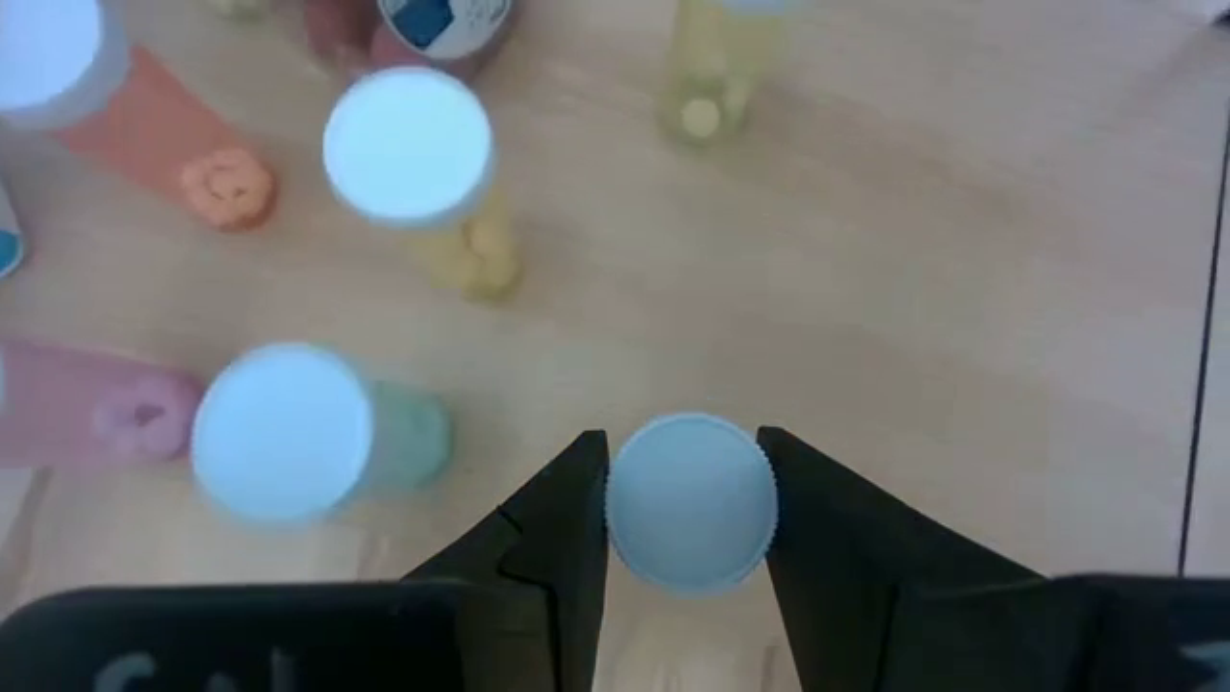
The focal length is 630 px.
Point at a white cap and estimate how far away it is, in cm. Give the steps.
Pixel: (408, 131)
Edge pixels: (323, 148), (494, 148)
Span in the image = 494 - 323 = 171 px
Actual span: about 2.5 cm
Distance from the camera = focal length * actual span / span in the image = 630 * 2.5 / 171 = 9.2 cm
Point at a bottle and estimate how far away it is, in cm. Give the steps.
Pixel: (727, 39)
Edge pixels: (669, 59), (760, 76)
Span in the image = sqrt((760 - 669)^2 + (76 - 59)^2) = 93 px
Actual span: about 2.4 cm
Distance from the camera = focal length * actual span / span in the image = 630 * 2.4 / 93 = 16.3 cm
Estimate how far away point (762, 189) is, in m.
0.157
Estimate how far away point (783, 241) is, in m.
0.155
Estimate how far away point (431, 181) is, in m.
0.091
